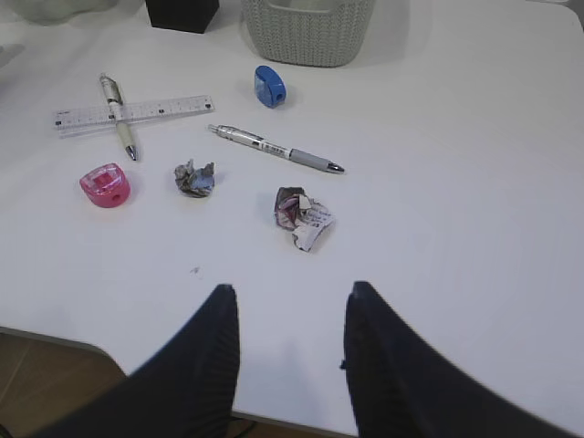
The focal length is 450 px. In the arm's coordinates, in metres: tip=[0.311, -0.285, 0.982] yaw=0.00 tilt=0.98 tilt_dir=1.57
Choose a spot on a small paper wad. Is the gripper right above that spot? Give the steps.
Small paper wad: at (301, 214)
Spot straight below the gripper: (285, 407)
Offset right in the image ≈ 0.015 m
Offset up in the image ≈ 0.152 m
Image right, in the arm's axes = (cos(yaw), sin(yaw)) = (cos(0.00), sin(0.00)) = (1.000, 0.000)
Image up, in the arm's axes = (-sin(yaw), cos(yaw)) = (0.000, 1.000)
Move = offset right * image right + offset up * image up = 0.015 * (1.000, 0.000) + 0.152 * (0.000, 1.000) = (0.015, 0.152) m
Goal = tip + move = (0.311, -0.285) + (0.015, 0.152) = (0.326, -0.133) m
Length of the move = sqrt(0.015^2 + 0.152^2) = 0.153 m
Lined up (within 0.02 m)? 0.153 >= 0.02, so no
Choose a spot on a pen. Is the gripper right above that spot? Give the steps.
Pen: at (230, 132)
Spot straight below the gripper: (285, 407)
Offset right in the image ≈ -0.054 m
Offset up in the image ≈ 0.260 m
Image right, in the arm's axes = (cos(yaw), sin(yaw)) = (cos(0.00), sin(0.00)) = (1.000, 0.000)
Image up, in the arm's axes = (-sin(yaw), cos(yaw)) = (0.000, 1.000)
Move = offset right * image right + offset up * image up = -0.054 * (1.000, 0.000) + 0.260 * (0.000, 1.000) = (-0.054, 0.260) m
Goal = tip + move = (0.311, -0.285) + (-0.054, 0.260) = (0.257, -0.025) m
Length of the move = sqrt((-0.054)^2 + 0.260^2) = 0.266 m
Lined up (within 0.02 m)? 0.266 >= 0.02, so no
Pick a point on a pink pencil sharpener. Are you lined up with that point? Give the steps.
Pink pencil sharpener: at (106, 186)
Spot straight below the gripper: (285, 407)
Offset right in the image ≈ -0.159 m
Offset up in the image ≈ 0.184 m
Image right, in the arm's axes = (cos(yaw), sin(yaw)) = (cos(0.00), sin(0.00)) = (1.000, 0.000)
Image up, in the arm's axes = (-sin(yaw), cos(yaw)) = (0.000, 1.000)
Move = offset right * image right + offset up * image up = -0.159 * (1.000, 0.000) + 0.184 * (0.000, 1.000) = (-0.159, 0.184) m
Goal = tip + move = (0.311, -0.285) + (-0.159, 0.184) = (0.152, -0.101) m
Length of the move = sqrt((-0.159)^2 + 0.184^2) = 0.243 m
Lined up (within 0.02 m)? 0.243 >= 0.02, so no
